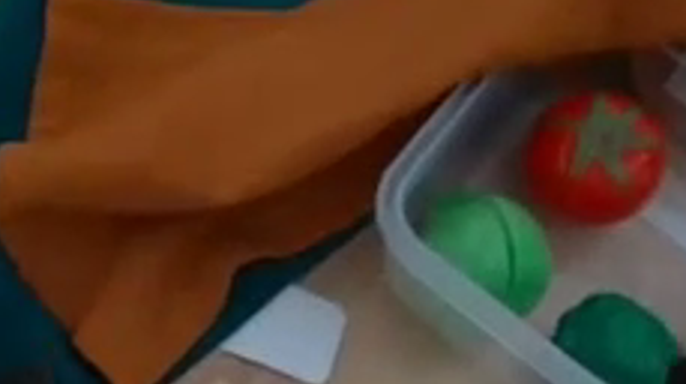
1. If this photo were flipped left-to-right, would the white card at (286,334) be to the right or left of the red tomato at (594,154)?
right
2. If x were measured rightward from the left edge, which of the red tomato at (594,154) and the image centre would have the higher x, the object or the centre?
the object
